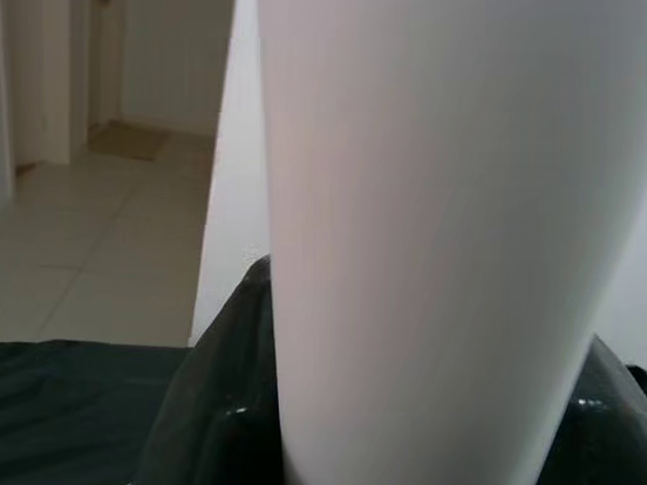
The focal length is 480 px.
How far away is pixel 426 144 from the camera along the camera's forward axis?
4.9 cm

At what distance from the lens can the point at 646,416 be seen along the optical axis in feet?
0.19

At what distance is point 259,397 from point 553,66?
49 mm

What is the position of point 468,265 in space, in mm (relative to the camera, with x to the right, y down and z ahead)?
(17, 3, 53)

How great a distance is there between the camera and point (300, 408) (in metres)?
0.06

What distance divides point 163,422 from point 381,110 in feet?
0.15

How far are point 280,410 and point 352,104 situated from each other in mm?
38

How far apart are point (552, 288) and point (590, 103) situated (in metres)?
0.02

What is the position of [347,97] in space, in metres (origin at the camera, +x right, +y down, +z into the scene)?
(0.003, -0.015, 0.050)

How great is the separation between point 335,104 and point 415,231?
1.6cm

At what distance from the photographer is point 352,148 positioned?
0.168ft

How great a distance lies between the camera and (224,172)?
0.46 m

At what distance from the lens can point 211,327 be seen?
7.1 cm

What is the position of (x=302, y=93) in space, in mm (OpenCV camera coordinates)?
(-2, -16, 52)

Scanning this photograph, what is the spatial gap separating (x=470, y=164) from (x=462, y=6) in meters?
0.01

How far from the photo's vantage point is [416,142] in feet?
0.16

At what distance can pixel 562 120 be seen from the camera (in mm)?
47

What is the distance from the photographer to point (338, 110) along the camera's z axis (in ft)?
0.17
